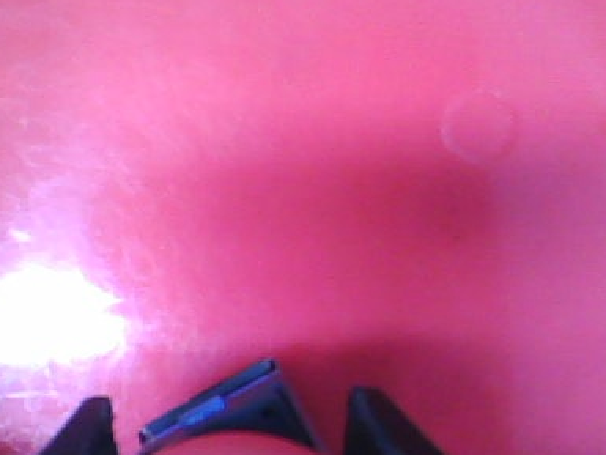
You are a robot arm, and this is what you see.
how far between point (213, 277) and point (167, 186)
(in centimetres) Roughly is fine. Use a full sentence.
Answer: Measured in 3D, the distance from point (213, 277) to point (167, 186) is 2 centimetres.
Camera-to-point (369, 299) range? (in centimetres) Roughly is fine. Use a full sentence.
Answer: Along the camera's viewing axis, point (369, 299) is 17 centimetres out.
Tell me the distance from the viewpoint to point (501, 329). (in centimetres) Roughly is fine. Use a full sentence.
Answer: Along the camera's viewing axis, point (501, 329) is 17 centimetres out.
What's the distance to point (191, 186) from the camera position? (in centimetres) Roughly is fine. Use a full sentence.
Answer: The range from the camera to point (191, 186) is 16 centimetres.
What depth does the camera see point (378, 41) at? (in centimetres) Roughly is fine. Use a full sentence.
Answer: Relative to the camera, point (378, 41) sits at a depth of 17 centimetres.
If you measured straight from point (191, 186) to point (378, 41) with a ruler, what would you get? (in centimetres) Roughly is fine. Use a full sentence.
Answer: The 3D distance between point (191, 186) and point (378, 41) comes to 5 centimetres.
